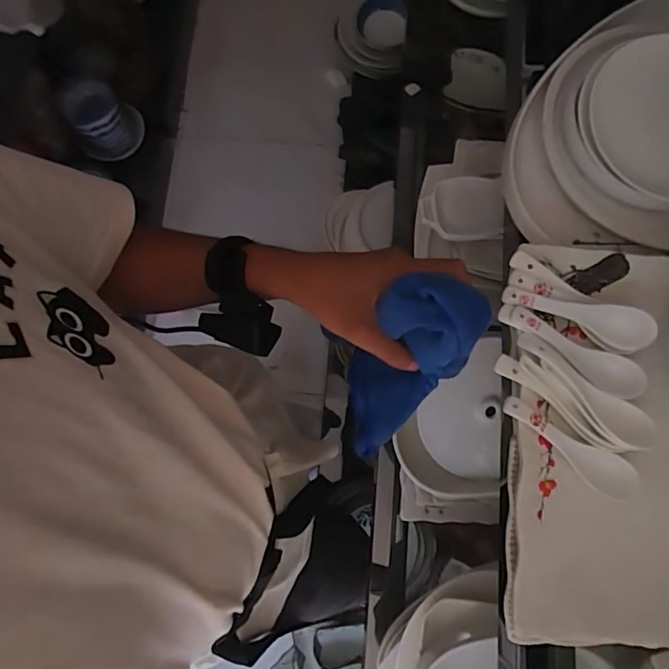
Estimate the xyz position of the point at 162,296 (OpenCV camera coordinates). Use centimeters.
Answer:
(-15.5, -3.4, 44.4)

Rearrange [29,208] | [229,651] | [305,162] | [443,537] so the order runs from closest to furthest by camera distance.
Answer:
[29,208], [229,651], [443,537], [305,162]

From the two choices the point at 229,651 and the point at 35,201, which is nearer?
the point at 35,201

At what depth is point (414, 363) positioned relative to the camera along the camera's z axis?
371 mm

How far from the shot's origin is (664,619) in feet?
1.291

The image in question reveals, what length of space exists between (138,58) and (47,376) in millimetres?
1729

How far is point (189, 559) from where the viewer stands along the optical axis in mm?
326

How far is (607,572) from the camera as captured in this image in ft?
1.326

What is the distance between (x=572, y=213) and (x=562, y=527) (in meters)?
0.314

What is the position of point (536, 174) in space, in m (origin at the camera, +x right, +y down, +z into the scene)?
(0.214, -0.170, 0.524)

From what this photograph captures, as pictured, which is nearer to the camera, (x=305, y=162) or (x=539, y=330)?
(x=539, y=330)

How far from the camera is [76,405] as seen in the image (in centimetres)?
25.7

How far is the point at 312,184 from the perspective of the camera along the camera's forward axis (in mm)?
1740

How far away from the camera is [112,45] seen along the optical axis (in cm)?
157.2

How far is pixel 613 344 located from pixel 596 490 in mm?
128

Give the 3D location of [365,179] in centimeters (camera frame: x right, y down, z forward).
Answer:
(9.5, -47.9, 153.3)

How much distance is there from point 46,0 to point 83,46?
56.0cm

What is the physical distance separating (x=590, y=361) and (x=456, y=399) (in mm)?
277

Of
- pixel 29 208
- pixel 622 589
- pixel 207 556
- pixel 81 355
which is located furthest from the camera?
pixel 622 589

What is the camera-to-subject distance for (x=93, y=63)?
1553 mm

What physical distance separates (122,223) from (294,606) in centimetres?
51.5

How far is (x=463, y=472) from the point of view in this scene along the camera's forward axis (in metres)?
0.709

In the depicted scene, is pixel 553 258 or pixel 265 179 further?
pixel 265 179
